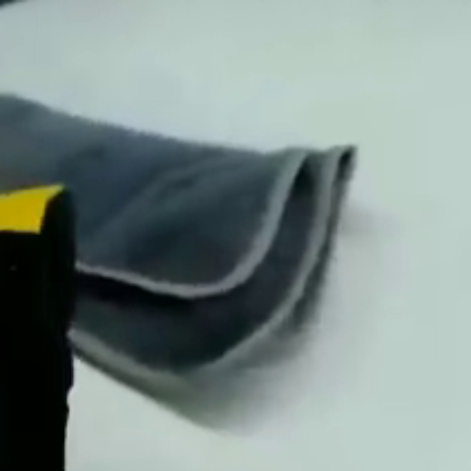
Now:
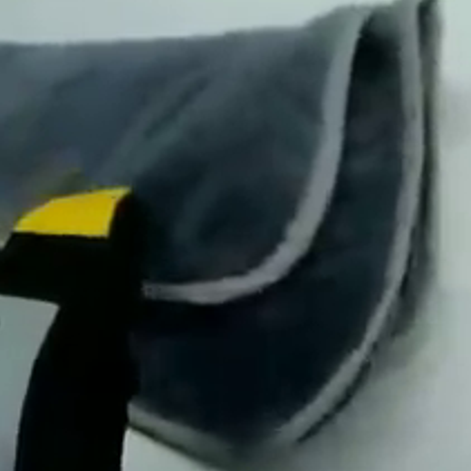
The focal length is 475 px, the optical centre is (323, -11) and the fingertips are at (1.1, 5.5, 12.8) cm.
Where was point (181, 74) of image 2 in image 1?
[175, 163]
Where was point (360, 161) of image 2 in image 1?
[284, 240]
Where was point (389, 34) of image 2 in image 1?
[315, 170]
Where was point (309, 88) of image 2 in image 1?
[261, 191]
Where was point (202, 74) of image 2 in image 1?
[189, 167]
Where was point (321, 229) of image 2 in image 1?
[254, 272]
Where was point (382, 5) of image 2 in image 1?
[317, 151]
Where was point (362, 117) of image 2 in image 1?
[290, 215]
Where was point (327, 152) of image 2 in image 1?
[266, 230]
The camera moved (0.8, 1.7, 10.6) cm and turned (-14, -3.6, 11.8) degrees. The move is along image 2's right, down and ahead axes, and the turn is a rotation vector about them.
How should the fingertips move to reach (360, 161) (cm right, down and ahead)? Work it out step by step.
Match in image 1: (284, 240)
Lens distortion: too large to triangulate
Estimated depth ≈ 13.3 cm
Right of the camera ≈ 1.1 cm
Down from the camera ≈ 5.1 cm
From the fingertips = (right, down, depth) - fingertips = (1.1, 5.1, 13.3) - (1.1, 5.5, 12.8) = (0.0, -0.4, 0.5) cm
Would closing now pinch that exact spot? maybe
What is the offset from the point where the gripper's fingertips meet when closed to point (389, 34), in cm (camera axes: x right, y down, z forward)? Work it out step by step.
Match in image 1: (315, 170)
Lens distortion: too large to triangulate
Estimated depth ≈ 17.2 cm
Right of the camera = (x - centre x) * depth / focal length = (389 - 323) * 17.2 / 475 = 2.4 cm
Down from the camera = (y - centre y) * depth / focal length = (34 - (-11)) * 17.2 / 475 = 1.6 cm
From the fingertips = (right, down, depth) - fingertips = (2.4, 1.6, 17.2) - (1.1, 5.5, 12.8) = (1.3, -3.9, 4.4) cm
Would closing now pinch that exact spot? no
